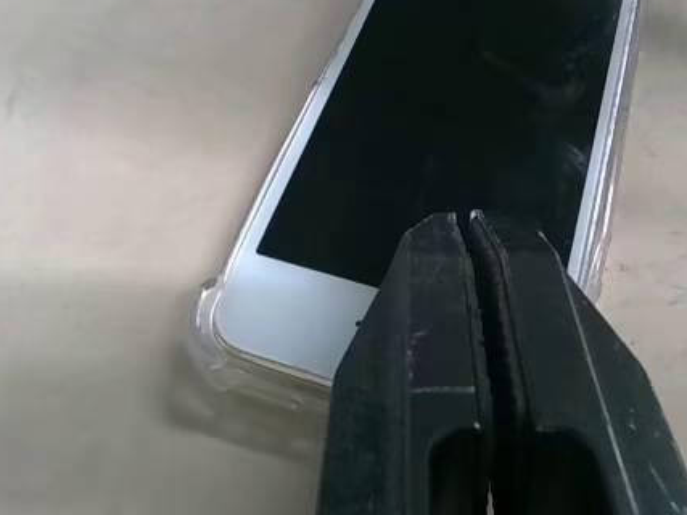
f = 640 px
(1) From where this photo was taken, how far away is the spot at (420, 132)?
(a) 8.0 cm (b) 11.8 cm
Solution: (b) 11.8 cm
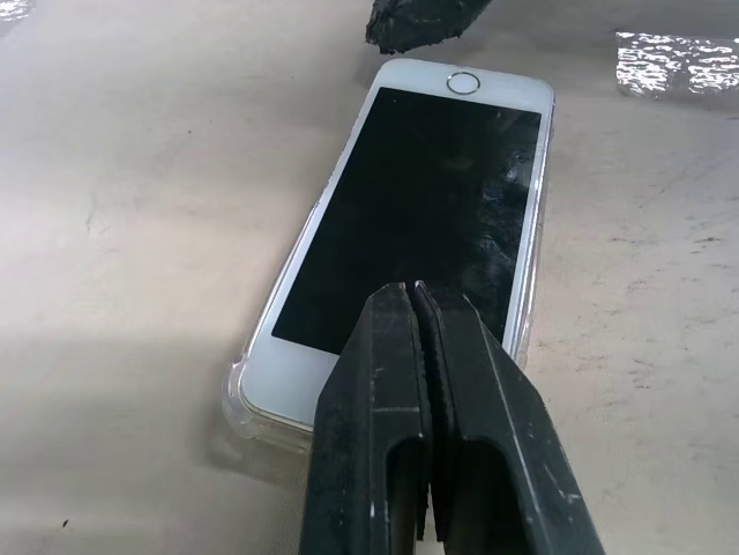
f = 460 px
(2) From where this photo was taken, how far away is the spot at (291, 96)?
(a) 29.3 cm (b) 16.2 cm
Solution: (b) 16.2 cm
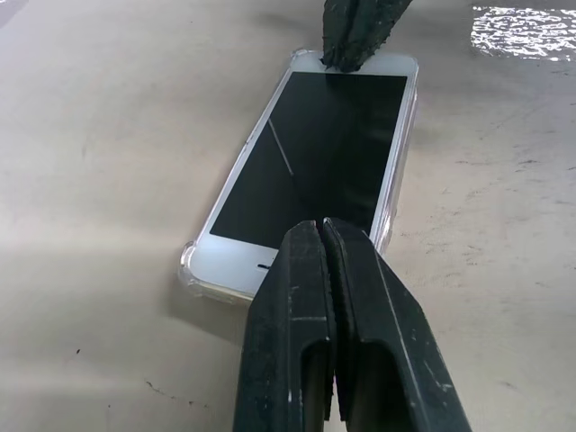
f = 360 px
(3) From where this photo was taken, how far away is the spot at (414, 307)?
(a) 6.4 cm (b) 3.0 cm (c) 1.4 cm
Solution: (a) 6.4 cm
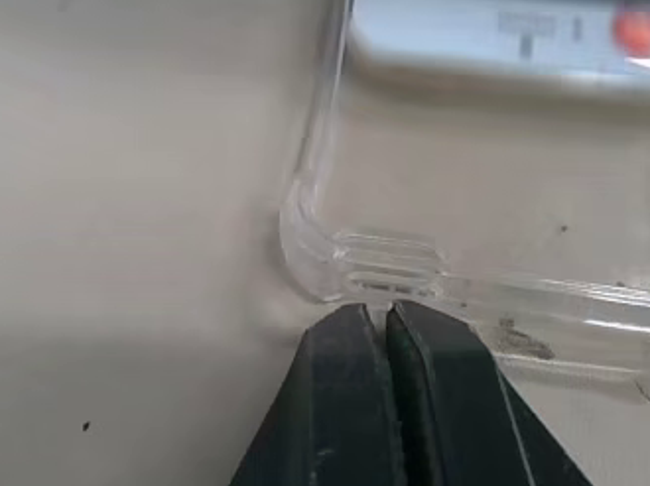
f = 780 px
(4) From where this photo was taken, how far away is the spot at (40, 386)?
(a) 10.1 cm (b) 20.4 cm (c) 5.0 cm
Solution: (a) 10.1 cm
